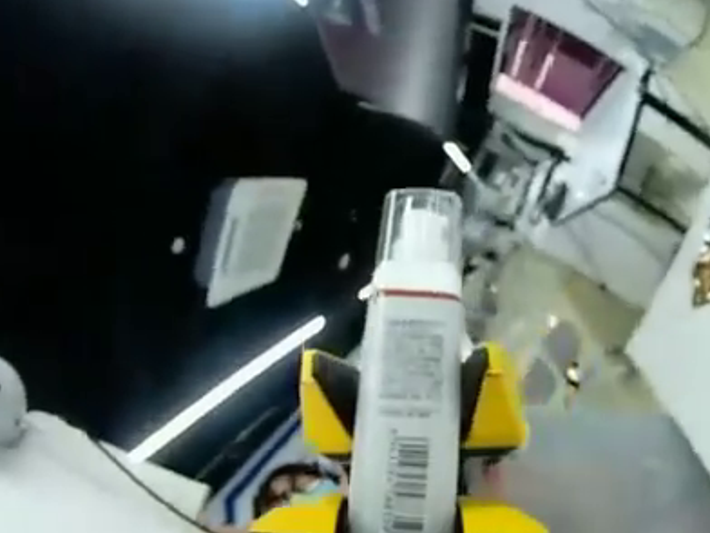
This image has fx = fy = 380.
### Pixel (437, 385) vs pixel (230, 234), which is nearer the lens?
pixel (437, 385)

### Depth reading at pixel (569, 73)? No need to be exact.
roughly 22 inches

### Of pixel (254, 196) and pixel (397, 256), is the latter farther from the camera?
no

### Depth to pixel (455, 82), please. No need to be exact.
roughly 28 inches

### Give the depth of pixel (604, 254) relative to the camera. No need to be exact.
roughly 59 inches

